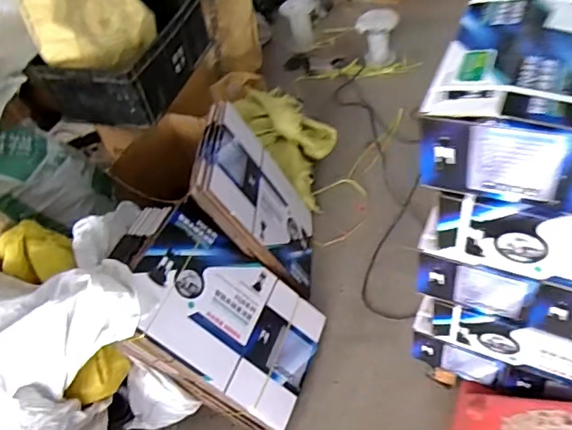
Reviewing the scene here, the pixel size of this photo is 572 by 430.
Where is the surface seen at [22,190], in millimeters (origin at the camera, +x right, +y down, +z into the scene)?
(-871, -81, 1635)

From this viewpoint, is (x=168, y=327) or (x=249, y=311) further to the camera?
(x=249, y=311)

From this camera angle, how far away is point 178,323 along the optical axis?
4.341 ft

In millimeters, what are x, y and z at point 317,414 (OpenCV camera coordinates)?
(92, 581, 1444)

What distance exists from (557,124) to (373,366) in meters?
0.991

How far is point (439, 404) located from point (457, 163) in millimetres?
837

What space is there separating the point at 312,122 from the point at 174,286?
935mm

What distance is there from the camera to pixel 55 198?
1.688 metres

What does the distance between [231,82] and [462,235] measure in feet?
5.473

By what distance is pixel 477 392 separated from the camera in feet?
4.200

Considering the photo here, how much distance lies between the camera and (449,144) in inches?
31.80

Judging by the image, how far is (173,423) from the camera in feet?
4.796

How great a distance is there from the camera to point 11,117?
74.41 inches

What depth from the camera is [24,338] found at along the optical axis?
1045mm

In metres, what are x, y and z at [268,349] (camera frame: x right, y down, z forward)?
(-0.051, 0.394, 1.448)

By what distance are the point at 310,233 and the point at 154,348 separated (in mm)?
780

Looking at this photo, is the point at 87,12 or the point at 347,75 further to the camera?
the point at 347,75

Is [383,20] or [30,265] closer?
[30,265]

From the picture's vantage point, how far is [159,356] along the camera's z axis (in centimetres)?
129.7

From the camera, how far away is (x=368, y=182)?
197.2 centimetres

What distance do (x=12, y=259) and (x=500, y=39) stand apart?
1288 mm

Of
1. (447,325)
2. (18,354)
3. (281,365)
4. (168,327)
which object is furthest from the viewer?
(281,365)

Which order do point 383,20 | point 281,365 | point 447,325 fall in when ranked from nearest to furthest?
1. point 447,325
2. point 281,365
3. point 383,20
